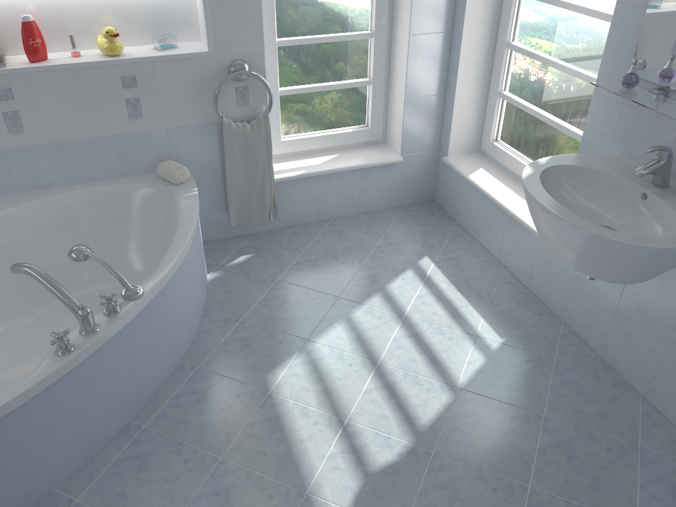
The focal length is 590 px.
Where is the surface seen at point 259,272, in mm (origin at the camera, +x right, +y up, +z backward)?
(-396, -99, -2962)

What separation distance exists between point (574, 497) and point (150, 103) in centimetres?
236

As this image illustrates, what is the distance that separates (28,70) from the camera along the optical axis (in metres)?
2.46

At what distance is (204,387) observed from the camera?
2317mm

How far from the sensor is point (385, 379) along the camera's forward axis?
2356 mm

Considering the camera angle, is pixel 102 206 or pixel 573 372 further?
pixel 102 206

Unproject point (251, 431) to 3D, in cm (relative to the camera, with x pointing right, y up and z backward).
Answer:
(-31, -65, -214)

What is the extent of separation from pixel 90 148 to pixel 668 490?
270 centimetres

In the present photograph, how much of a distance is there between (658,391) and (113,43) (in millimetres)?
2650

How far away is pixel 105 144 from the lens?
274 cm

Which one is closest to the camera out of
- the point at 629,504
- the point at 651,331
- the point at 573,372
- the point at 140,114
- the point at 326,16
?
the point at 629,504

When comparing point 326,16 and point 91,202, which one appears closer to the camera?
point 91,202

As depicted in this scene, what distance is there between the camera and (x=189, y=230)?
2448mm

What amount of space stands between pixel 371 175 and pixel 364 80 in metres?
0.53

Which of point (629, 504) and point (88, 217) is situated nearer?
point (629, 504)

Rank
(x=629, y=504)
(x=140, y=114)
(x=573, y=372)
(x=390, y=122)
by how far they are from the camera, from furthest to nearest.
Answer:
(x=390, y=122) → (x=140, y=114) → (x=573, y=372) → (x=629, y=504)

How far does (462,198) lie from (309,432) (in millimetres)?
1708

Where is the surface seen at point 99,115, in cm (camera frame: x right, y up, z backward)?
(-108, 63, -266)

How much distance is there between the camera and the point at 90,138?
270 centimetres

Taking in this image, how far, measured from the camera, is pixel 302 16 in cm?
295

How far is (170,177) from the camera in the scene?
2.75m

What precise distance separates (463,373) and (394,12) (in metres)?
1.91

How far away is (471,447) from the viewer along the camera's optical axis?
209cm
